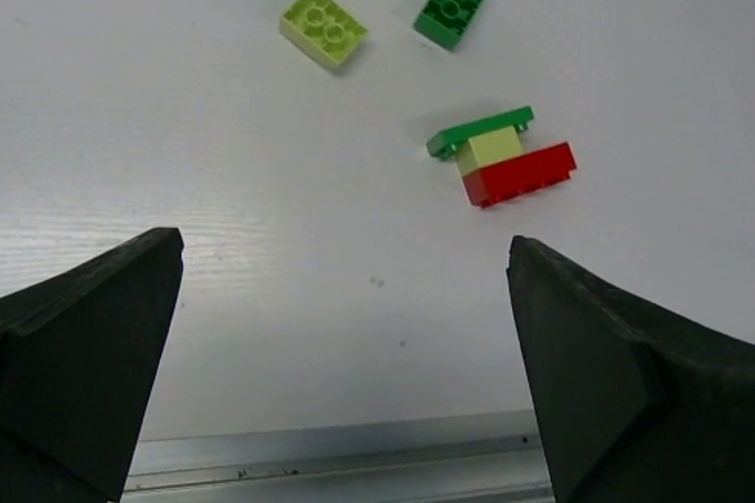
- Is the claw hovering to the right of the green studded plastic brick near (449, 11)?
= Nope.
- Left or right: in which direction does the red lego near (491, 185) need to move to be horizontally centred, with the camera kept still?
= left
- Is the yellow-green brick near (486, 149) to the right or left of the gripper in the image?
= right
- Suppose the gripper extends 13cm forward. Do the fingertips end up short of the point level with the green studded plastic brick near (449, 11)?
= Yep.
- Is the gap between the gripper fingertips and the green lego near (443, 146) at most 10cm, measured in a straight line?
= Nope.
